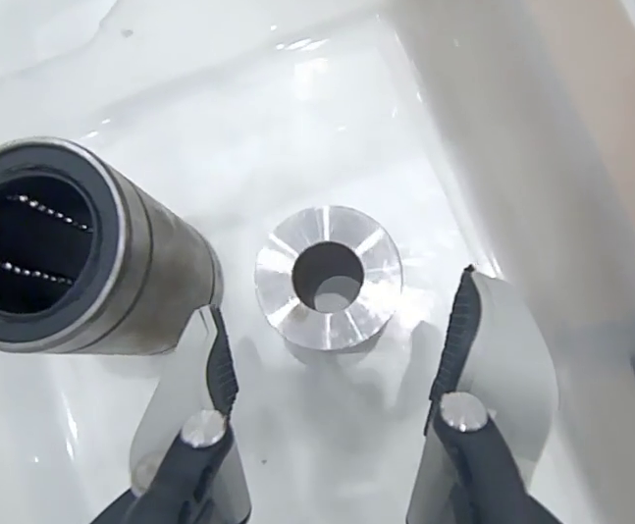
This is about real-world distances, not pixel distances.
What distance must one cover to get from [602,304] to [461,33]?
90 mm

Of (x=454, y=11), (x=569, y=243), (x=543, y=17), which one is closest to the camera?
(x=543, y=17)

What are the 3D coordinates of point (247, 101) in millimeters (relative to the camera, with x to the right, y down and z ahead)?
(-28, -61, 187)

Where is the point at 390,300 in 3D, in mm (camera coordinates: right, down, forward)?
(17, 10, 115)

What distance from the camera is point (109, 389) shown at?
6.71 inches

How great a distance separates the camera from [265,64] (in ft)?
0.619

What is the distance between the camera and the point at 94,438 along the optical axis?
0.167 m

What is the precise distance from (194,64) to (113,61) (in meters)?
0.029

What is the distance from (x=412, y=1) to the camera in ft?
0.563

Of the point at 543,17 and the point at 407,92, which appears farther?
the point at 407,92

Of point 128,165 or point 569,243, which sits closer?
point 569,243

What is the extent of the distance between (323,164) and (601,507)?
154 millimetres

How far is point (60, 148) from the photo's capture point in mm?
114

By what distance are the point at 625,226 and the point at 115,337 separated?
0.123 metres

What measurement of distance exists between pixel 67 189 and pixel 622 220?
0.130m

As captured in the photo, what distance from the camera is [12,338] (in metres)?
0.106

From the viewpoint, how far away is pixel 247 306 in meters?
0.172

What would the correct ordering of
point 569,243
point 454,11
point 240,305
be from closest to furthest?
point 569,243, point 454,11, point 240,305

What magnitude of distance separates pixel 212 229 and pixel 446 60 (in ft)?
0.337

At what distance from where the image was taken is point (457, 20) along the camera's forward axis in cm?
14.3

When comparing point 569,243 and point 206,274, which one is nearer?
point 569,243

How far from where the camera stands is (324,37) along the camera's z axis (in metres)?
0.187

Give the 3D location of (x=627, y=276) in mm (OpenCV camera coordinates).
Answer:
(69, 3, 98)
